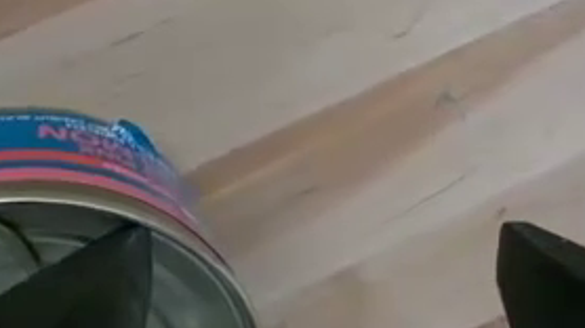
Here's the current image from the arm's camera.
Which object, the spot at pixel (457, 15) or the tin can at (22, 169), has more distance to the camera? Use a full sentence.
From the camera's viewpoint, the farther of the spot at pixel (457, 15) and the tin can at (22, 169) is the spot at pixel (457, 15).
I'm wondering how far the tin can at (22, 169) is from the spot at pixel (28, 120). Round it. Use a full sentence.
A straight line from the spot at pixel (28, 120) to the tin can at (22, 169) would be 2 cm long.
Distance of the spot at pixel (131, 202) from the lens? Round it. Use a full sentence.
Measured from the camera, the spot at pixel (131, 202) is 11 cm away.
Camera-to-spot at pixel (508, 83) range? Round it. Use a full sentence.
From the viewpoint of this photo, the spot at pixel (508, 83) is 17 cm away.
